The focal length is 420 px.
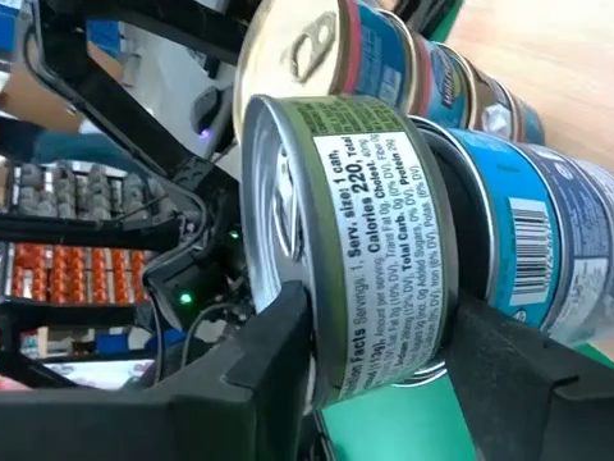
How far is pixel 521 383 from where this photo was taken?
0.207 feet

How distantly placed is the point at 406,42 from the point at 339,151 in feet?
0.408

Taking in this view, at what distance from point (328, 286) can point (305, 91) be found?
12.1cm

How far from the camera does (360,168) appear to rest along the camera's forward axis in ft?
0.290

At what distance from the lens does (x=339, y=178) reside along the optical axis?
3.41 inches

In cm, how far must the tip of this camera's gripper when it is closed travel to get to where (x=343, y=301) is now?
2.6

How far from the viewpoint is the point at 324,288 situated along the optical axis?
84mm

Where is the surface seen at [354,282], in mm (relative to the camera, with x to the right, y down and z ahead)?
(10, 11, 85)

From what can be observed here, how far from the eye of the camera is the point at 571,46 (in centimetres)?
22.5

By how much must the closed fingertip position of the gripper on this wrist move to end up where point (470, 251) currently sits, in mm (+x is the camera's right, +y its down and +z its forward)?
(27, -13, 3)

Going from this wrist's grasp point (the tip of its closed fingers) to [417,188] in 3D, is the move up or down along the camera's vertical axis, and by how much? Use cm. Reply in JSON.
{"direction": "up", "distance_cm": 2.8}

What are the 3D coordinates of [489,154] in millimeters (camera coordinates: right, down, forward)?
(56, -23, 122)

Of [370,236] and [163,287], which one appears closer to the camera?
[370,236]

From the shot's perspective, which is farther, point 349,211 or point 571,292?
point 571,292

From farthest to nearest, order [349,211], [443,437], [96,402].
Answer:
[443,437], [349,211], [96,402]

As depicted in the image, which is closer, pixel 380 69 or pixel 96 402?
pixel 96 402

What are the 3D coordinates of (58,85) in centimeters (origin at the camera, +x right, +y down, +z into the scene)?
(-22.1, -12.9, 38.2)

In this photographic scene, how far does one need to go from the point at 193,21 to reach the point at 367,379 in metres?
0.454

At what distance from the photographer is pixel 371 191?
0.286ft

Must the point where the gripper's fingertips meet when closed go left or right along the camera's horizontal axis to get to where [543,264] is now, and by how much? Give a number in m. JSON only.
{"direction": "right", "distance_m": 0.050}

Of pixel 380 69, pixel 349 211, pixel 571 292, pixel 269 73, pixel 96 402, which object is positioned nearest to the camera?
pixel 96 402

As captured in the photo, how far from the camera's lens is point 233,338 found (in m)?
0.077

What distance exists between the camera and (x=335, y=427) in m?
0.570

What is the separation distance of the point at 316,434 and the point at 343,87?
0.560 m

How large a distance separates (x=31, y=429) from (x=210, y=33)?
48.6 cm

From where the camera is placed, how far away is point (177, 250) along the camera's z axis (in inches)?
17.67

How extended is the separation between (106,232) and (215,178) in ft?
0.997
